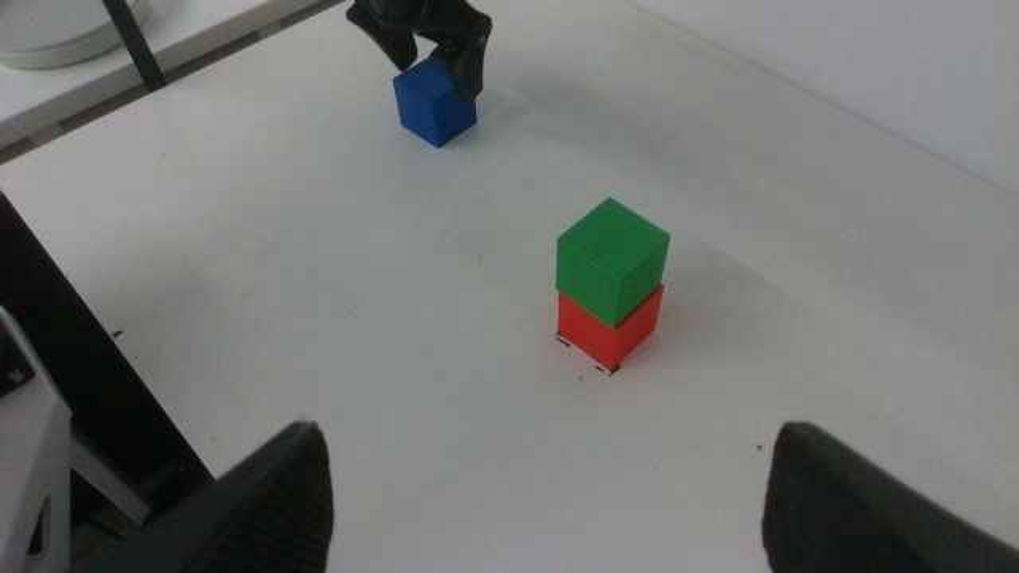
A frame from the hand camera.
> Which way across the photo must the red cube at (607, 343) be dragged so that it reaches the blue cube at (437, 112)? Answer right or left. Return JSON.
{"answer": "left"}
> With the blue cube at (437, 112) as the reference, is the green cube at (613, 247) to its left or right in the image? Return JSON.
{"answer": "right"}
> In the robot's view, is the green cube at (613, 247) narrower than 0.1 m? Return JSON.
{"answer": true}
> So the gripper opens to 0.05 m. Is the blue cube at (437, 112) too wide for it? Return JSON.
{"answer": true}
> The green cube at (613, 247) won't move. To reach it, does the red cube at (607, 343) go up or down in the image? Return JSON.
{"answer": "up"}
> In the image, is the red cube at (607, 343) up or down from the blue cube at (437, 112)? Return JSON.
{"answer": "down"}
